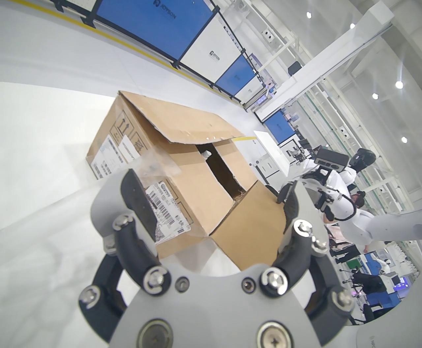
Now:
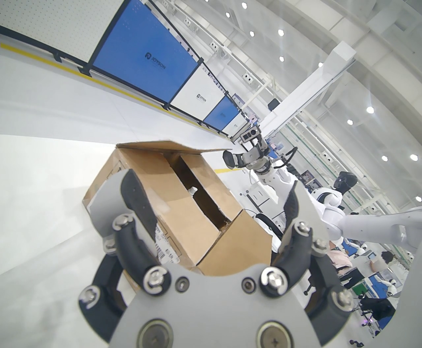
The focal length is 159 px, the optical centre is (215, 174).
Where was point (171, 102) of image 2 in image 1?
[181, 60]
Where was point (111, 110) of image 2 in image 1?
[117, 67]
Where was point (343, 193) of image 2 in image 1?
[357, 172]
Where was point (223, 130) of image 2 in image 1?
[236, 95]
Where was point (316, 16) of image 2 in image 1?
out of view
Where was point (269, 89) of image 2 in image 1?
[291, 49]
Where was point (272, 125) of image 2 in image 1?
[290, 93]
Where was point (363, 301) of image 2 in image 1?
[355, 275]
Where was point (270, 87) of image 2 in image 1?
[293, 47]
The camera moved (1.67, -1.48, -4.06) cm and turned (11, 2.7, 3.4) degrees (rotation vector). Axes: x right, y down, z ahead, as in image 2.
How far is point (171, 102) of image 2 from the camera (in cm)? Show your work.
Match in image 1: (181, 60)
Lens distortion: small
With the camera's turn undone = (181, 60) rotated by (-11, -2.7, -3.4) degrees = (172, 102)
Disparity in x = 172 - 171 = 1 px, too small to triangulate
Depth by eye: about 316.9 cm
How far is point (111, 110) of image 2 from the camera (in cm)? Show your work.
Match in image 1: (117, 67)
Lens distortion: too large to triangulate
Depth by eye: about 180.1 cm
